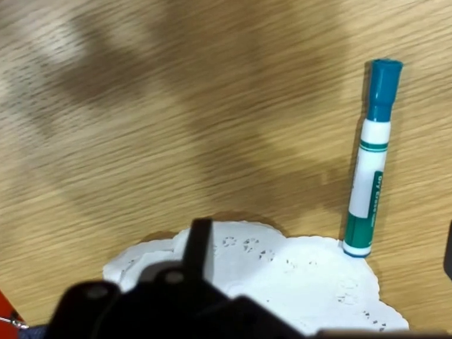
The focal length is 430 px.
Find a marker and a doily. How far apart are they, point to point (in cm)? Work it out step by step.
Marker: at (386, 68), depth ≈ 24.5 cm
Doily: at (315, 286), depth ≈ 33.0 cm
Difference across the image ≈ 14.6 cm
Depth difference = 33.0 − 24.5 = 8.5 cm
Straight-line distance = √(difference across the image² + depth difference²) = √(14.6² + 8.5²) = 16.9 cm
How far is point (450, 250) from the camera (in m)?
0.16
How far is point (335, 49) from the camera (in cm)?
25.3
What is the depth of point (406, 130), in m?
0.27
